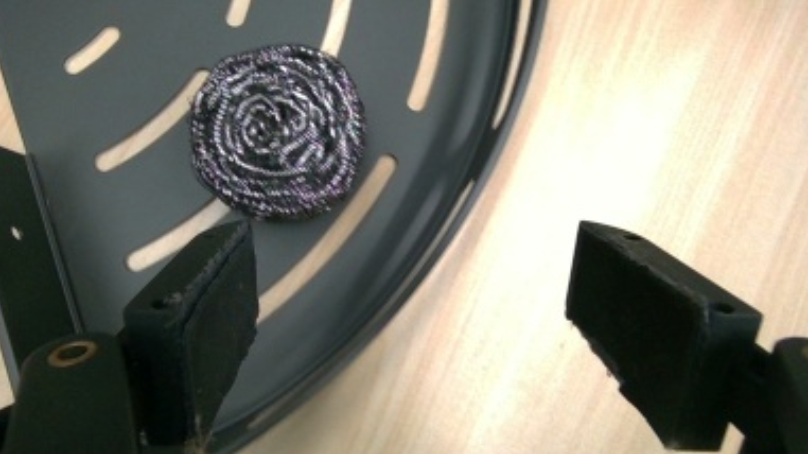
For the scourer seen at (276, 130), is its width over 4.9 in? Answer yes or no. No.
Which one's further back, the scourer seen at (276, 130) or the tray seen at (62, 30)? The tray.
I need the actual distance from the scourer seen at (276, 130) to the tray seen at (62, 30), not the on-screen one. 0.113 m.
